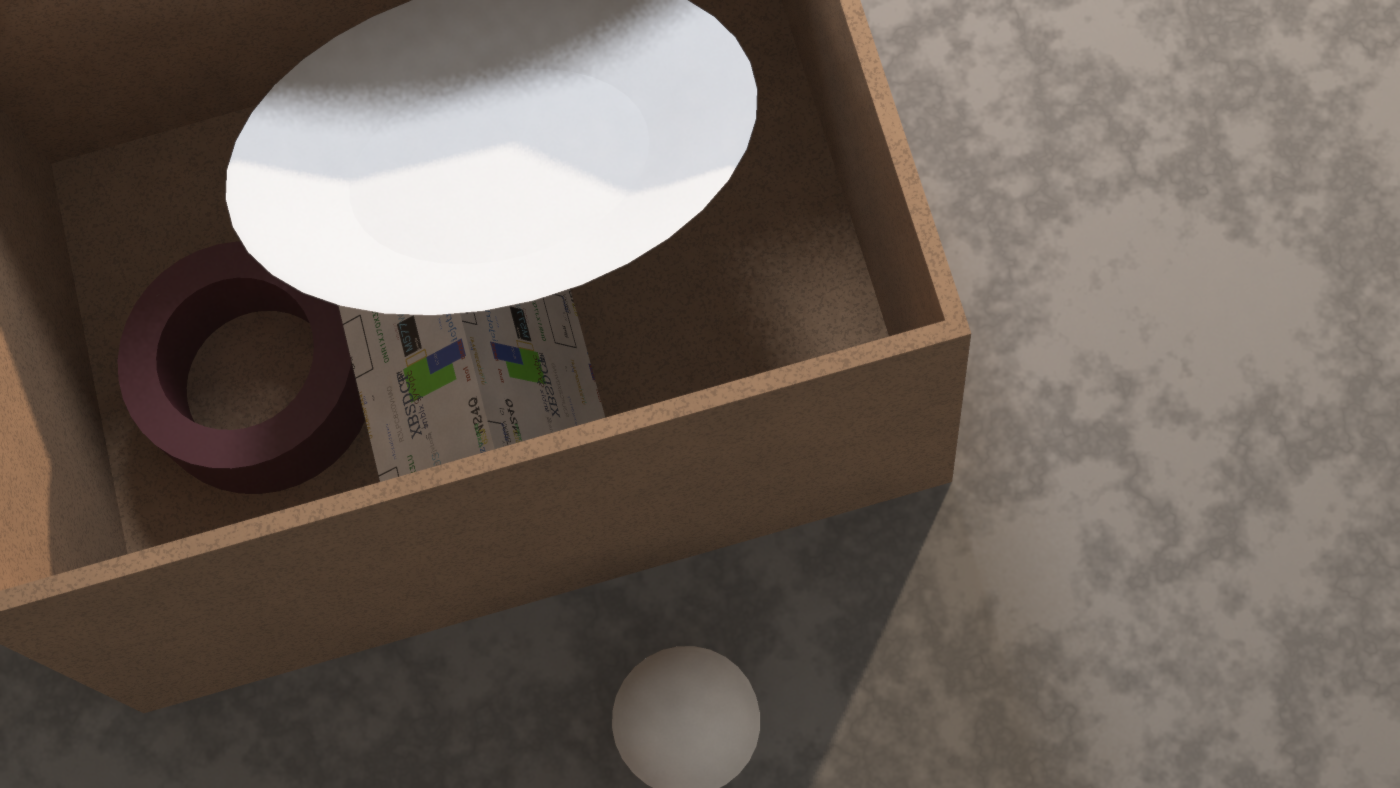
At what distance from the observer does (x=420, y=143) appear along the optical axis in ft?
3.158

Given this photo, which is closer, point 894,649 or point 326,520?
point 326,520

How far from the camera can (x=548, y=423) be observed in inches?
38.52

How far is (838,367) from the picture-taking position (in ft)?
2.708

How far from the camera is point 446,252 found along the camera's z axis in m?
0.906

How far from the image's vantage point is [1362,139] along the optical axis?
3.510 ft

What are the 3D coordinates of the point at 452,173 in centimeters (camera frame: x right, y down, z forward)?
(-10.8, -9.6, 94.4)

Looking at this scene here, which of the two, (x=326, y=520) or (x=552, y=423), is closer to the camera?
(x=326, y=520)

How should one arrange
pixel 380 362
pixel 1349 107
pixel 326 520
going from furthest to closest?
pixel 1349 107 > pixel 380 362 > pixel 326 520

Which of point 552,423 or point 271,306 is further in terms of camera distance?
point 271,306

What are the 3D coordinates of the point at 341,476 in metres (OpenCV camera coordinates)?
(-0.174, 0.040, 1.056)

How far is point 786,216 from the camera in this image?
107.8 cm

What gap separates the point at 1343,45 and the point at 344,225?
0.510 metres

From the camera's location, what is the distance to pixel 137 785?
1.022 meters

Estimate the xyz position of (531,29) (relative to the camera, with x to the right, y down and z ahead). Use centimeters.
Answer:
(-7.8, -16.8, 100.0)

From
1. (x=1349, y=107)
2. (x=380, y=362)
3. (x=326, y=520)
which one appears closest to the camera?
(x=326, y=520)

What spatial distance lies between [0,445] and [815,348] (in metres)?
0.382

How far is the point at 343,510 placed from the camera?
32.43 inches

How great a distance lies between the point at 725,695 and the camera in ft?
3.127

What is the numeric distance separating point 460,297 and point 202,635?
0.197 m

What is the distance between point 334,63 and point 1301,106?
473mm

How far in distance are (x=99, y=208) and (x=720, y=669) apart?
41.0 cm

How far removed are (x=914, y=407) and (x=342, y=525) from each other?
0.784 ft
